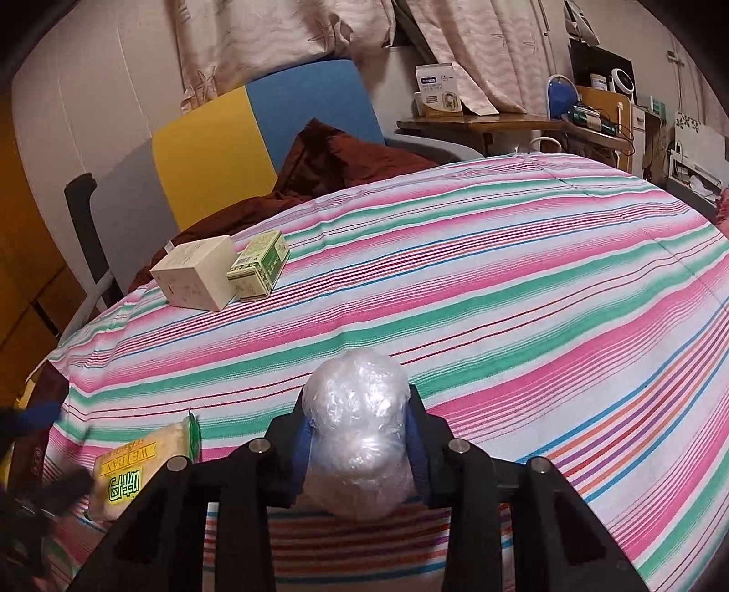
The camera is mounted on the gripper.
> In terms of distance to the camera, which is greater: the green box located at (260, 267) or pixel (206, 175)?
pixel (206, 175)
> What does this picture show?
A gripper holds a bubble-wrapped object over a surface covered in striped cloth, with small boxes and a yellow packet nearby and a room with curtains and furniture behind.
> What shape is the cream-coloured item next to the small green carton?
It is a rectangular box.
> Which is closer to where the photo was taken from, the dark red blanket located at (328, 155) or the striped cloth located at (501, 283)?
striped cloth
